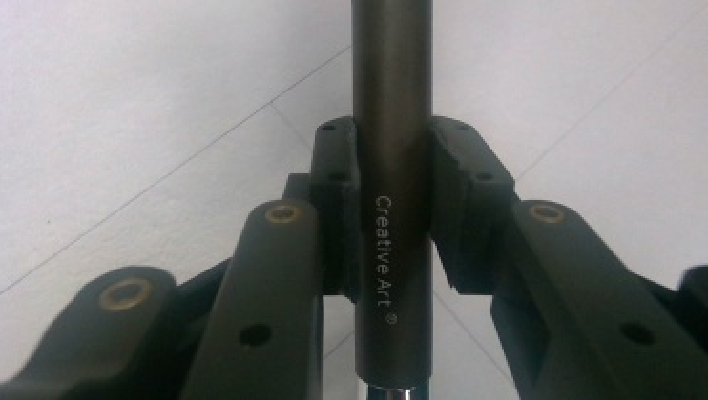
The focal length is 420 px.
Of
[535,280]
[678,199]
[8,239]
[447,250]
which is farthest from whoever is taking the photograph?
[678,199]

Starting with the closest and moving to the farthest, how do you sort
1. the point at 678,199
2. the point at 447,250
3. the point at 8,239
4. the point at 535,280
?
the point at 535,280 < the point at 447,250 < the point at 8,239 < the point at 678,199

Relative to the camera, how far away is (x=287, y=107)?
17.5 centimetres

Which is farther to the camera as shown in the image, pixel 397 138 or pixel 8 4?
pixel 8 4

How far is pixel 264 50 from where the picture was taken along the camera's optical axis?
18.0 cm

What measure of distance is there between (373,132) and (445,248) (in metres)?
0.031

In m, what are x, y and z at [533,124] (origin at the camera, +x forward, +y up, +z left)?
(0.182, 0.034, -0.080)

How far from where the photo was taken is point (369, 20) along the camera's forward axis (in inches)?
3.43

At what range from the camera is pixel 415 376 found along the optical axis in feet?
0.338

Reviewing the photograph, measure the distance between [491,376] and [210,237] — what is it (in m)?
0.120

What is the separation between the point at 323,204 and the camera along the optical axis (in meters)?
0.084

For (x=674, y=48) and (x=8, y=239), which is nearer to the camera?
(x=8, y=239)

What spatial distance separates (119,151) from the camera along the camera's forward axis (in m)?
0.165

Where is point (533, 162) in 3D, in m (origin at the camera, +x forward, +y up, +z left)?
(0.178, 0.016, -0.078)

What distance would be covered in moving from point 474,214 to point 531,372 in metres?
0.030

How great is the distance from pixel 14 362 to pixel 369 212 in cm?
14.1

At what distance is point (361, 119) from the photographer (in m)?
0.096

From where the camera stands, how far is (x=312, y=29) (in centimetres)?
18.3

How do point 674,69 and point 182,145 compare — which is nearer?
point 182,145

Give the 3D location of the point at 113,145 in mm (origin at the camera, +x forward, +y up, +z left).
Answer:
(166, 22, 95)

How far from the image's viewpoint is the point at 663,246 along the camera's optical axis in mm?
174

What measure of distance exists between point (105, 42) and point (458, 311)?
0.183m

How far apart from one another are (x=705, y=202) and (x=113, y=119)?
25.7cm
